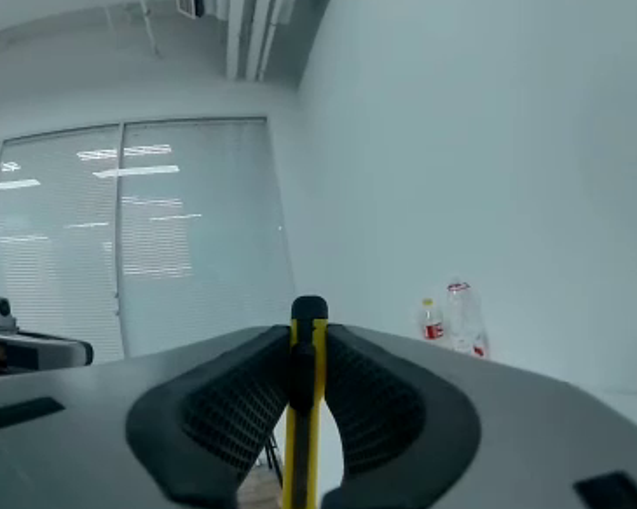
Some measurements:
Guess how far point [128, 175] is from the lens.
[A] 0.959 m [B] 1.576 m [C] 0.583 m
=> B
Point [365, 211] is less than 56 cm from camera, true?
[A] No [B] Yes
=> A
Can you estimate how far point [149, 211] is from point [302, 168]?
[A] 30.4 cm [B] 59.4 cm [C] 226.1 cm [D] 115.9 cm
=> D
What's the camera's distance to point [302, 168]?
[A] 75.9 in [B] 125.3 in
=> A
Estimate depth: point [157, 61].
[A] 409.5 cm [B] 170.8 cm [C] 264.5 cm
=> B
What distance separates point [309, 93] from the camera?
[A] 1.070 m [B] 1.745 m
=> B
